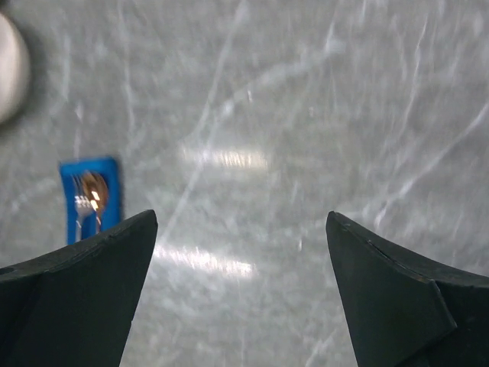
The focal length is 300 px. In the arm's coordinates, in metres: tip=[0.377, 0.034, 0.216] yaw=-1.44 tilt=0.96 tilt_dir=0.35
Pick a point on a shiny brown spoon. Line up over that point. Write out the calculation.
Shiny brown spoon: at (95, 189)
Going straight down, the gripper lands at: (300, 206)
Error right in the image ~ -0.268 m
Error up in the image ~ 0.020 m
Image right, in the arm's axes = (cos(yaw), sin(yaw)) = (cos(-1.44), sin(-1.44)) = (0.130, -0.991)
Image up, in the arm's axes = (-sin(yaw), cos(yaw)) = (0.991, 0.130)
Move = error right * image right + error up * image up = -0.268 * (0.130, -0.991) + 0.020 * (0.991, 0.130) = (-0.015, 0.268) m
Goal = tip + move = (0.377, 0.034) + (-0.015, 0.268) = (0.362, 0.302) m
Length of the move = sqrt((-0.015)**2 + 0.268**2) = 0.268 m
Lined up already (within 0.02 m)? 0.268 >= 0.02, so no
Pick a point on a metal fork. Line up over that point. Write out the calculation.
Metal fork: at (84, 208)
Going straight down, the gripper lands at: (300, 206)
Error right in the image ~ -0.291 m
Error up in the image ~ -0.006 m
Image right, in the arm's axes = (cos(yaw), sin(yaw)) = (cos(-1.44), sin(-1.44)) = (0.130, -0.991)
Image up, in the arm's axes = (-sin(yaw), cos(yaw)) = (0.991, 0.130)
Move = error right * image right + error up * image up = -0.291 * (0.130, -0.991) + (-0.006) * (0.991, 0.130) = (-0.044, 0.288) m
Goal = tip + move = (0.377, 0.034) + (-0.044, 0.288) = (0.333, 0.322) m
Length of the move = sqrt((-0.044)**2 + 0.288**2) = 0.291 m
Lined up already (within 0.02 m)? 0.291 >= 0.02, so no
